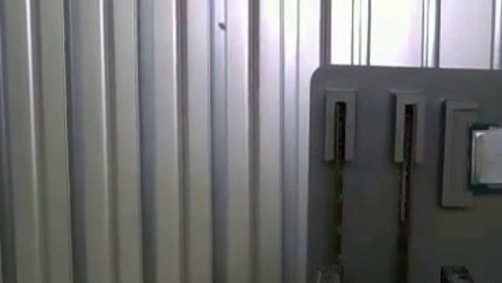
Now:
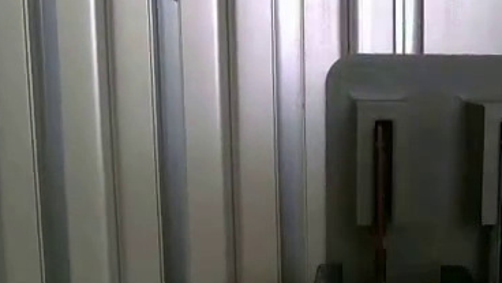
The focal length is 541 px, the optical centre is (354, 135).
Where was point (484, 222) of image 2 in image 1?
[396, 160]
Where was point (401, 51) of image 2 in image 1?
[356, 64]
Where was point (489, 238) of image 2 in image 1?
[401, 171]
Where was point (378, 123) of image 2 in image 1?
[337, 103]
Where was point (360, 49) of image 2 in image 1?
[331, 61]
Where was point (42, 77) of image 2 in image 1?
[143, 72]
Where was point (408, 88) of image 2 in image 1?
[358, 84]
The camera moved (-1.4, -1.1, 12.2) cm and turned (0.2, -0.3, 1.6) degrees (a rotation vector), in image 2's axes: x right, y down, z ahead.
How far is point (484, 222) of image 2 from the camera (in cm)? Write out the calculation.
In image 1: (396, 160)
Lens distortion: small
Corrected for the turn = (396, 160) rotated by (-0.2, 0.3, -1.6) degrees = (400, 161)
Disparity in x = 400 - 484 = -84 px
Pixels from centre = 400 - 354 = 46 px
Depth = (focal length * move right - pixels from centre * move ahead) / disparity = (541 * (-1.4) - 46 * 12.2) / (-84) = (-757.4 - 561.2) / (-84) = -1318.6 / (-84) = 15.7 cm
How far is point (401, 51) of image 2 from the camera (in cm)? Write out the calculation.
In image 1: (356, 64)
Lens distortion: small
Corrected for the turn = (356, 64) rotated by (-0.2, 0.3, -1.6) degrees = (357, 66)
Disparity in x = 357 - 401 = -44 px
Pixels from centre = 357 - 354 = 3 px
Depth = (focal length * move right - pixels from centre * move ahead) / disparity = (541 * (-1.4) - 3 * 12.2) / (-44) = (-757.4 - 36.6) / (-44) = -794 / (-44) = 18.0 cm
